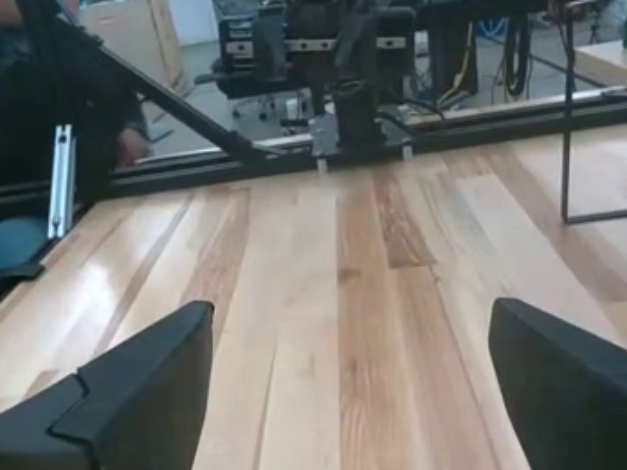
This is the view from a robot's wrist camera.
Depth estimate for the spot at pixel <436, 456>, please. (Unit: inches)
12.0 inches, roughly.
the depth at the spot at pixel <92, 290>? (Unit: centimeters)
Somewhere near 53.9 centimeters.
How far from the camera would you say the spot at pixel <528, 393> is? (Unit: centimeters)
Roughly 9.3 centimeters.
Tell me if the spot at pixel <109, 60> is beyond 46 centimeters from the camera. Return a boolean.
True
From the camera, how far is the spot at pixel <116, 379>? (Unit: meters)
Maybe 0.072 meters.
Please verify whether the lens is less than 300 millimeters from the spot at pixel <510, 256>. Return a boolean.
False
